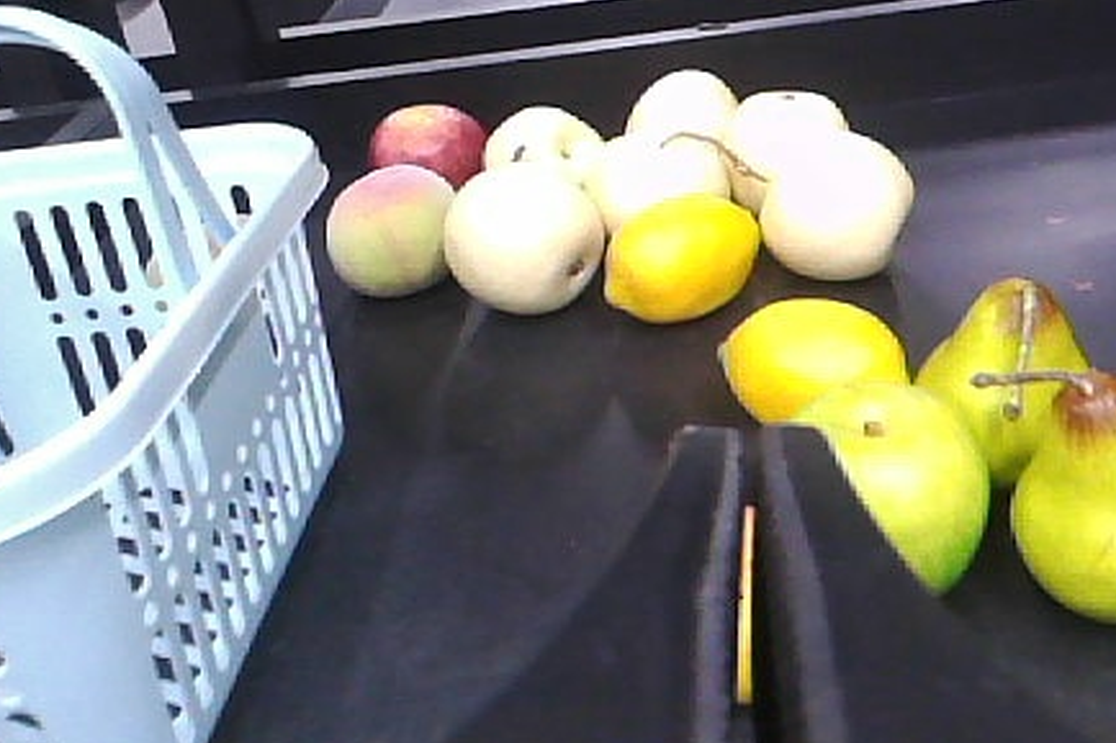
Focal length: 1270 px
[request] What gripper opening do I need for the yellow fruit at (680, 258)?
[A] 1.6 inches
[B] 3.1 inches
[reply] [B]
